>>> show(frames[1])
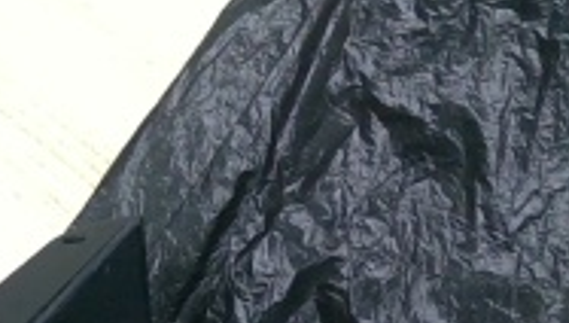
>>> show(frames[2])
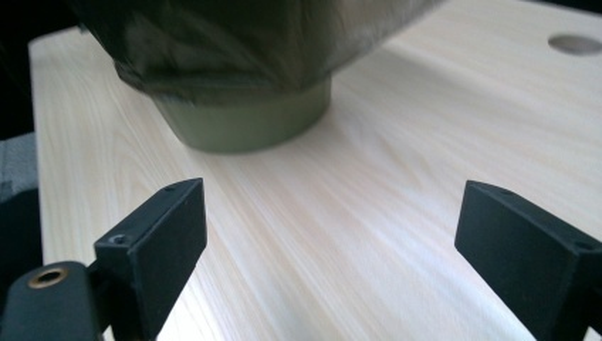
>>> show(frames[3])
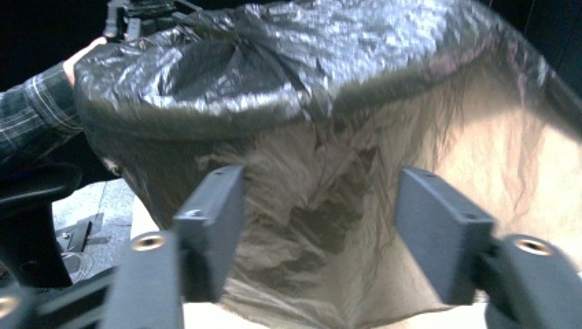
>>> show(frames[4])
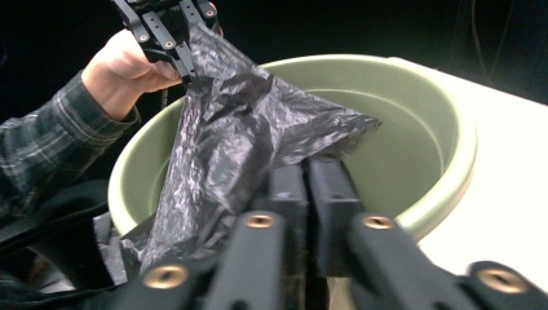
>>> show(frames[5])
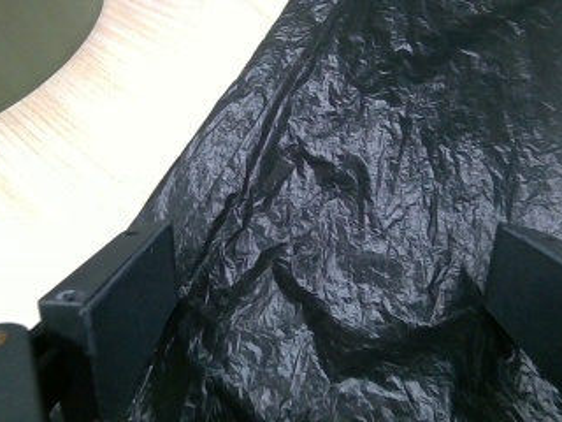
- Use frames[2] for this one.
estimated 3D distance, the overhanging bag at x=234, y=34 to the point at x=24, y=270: 0.304 m
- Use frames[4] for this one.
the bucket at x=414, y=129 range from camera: 0.204 m
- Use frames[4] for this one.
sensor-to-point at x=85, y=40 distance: 1.002 m
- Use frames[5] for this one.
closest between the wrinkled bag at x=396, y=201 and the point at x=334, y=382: the point at x=334, y=382
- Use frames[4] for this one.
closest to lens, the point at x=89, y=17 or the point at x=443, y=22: the point at x=89, y=17
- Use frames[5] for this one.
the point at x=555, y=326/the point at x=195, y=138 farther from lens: the point at x=195, y=138
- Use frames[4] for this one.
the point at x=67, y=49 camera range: 1.000 m
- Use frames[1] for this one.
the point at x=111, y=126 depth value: 0.127 m
